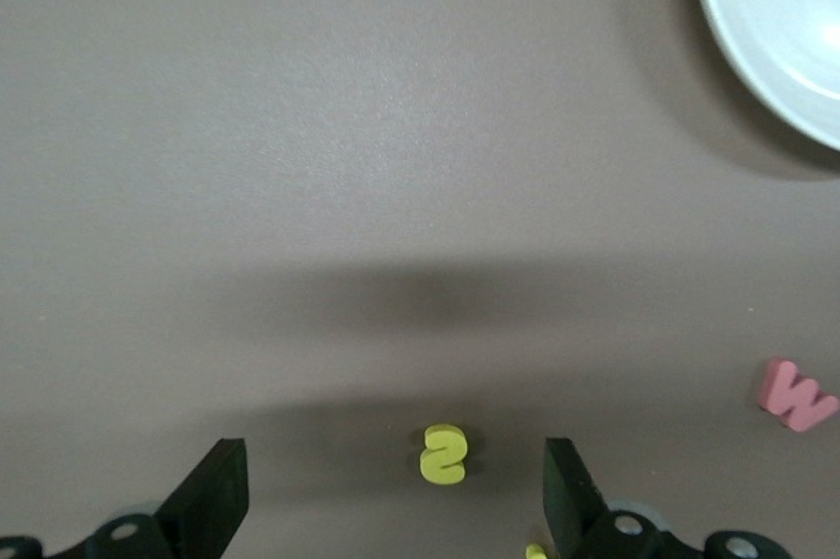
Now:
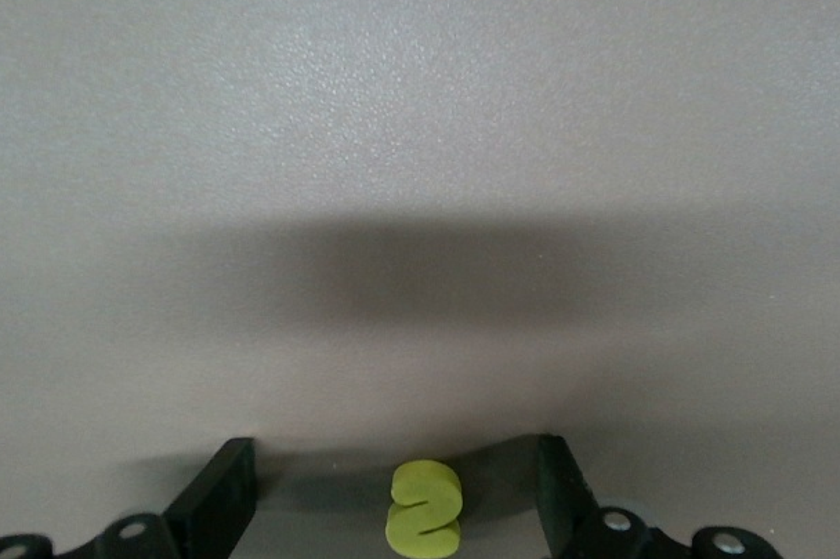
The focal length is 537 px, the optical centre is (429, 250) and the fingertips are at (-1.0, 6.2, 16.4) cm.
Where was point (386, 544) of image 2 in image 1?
[418, 476]
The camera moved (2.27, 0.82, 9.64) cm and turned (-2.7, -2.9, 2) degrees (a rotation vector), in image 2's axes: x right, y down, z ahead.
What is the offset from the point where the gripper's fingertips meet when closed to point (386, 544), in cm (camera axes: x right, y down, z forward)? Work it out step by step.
In image 1: (418, 476)
Lens distortion: small
Without the rotation = (418, 476) rotated by (2.7, 2.9, -2) degrees = (452, 447)
Parallax in y = 447 - 544 = -97 px
Pixels from centre = 447 - 250 = 197 px
Depth = (focal length × move down - pixels from centre × move ahead) / parallax = (537 × 0.82 - 197 × 9.64) / (-97) = (440.34 - 1899.08) / (-97) = -1458.74 / (-97) = 15.0 cm
Right of the camera = (x - centre x) × depth / focal length = (386 - 429) × 15.0 / 537 = -1.2 cm
Down from the camera = (y - centre y) × depth / focal length = (544 - 250) × 15.0 / 537 = 8.2 cm
From the fingertips = (right, down, depth) - fingertips = (-1.2, 8.2, 15.0) - (-1.0, 6.2, 16.4) = (-0.2, 2.0, -1.4) cm
Between the fingers? no
